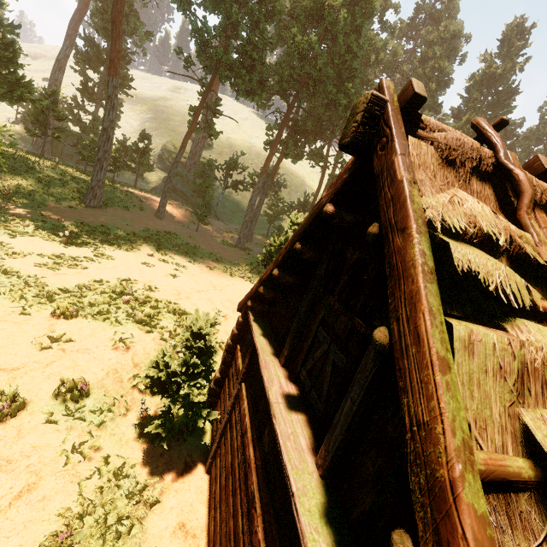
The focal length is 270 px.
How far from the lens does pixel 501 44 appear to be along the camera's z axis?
35656 mm

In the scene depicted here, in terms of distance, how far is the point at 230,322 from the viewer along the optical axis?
12.8 metres

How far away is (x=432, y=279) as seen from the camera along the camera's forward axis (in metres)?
1.96

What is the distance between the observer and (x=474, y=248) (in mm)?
2283

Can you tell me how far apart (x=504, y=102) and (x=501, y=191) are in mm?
45779

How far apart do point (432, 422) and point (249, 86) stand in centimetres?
2542

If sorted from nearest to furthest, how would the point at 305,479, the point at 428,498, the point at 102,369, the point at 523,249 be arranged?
the point at 428,498 < the point at 523,249 < the point at 305,479 < the point at 102,369

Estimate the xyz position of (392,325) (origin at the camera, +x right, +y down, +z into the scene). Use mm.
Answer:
(891, 386, 2043)

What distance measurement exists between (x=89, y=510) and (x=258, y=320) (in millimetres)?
4647

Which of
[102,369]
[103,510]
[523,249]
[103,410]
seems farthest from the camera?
[102,369]

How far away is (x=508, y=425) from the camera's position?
164 centimetres

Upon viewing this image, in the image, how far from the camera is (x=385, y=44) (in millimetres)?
33000

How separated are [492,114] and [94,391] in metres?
48.9

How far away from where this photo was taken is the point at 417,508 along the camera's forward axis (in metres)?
1.47

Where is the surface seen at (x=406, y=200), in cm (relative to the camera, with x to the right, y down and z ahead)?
(113, -62, 232)

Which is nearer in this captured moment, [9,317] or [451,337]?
[451,337]

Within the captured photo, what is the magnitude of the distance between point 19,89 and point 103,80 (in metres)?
22.1

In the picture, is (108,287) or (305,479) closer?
(305,479)

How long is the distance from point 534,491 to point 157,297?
12.3 metres

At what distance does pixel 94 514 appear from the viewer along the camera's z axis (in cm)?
497

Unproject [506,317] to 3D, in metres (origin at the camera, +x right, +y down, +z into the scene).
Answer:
(1.74, 0.33, 2.04)

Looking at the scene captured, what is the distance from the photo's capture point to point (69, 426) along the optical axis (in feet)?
19.4

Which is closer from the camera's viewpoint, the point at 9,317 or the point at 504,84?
the point at 9,317
